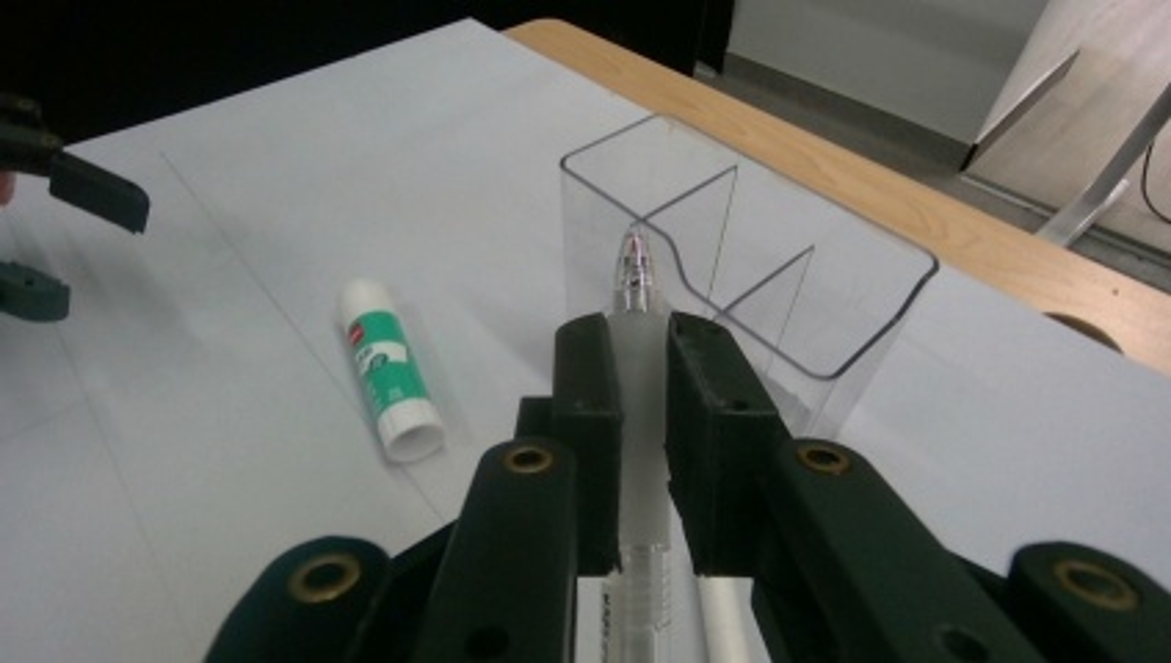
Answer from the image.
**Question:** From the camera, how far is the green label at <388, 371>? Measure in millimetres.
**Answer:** 260 mm

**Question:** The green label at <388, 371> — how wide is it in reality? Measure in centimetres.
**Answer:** 2 cm

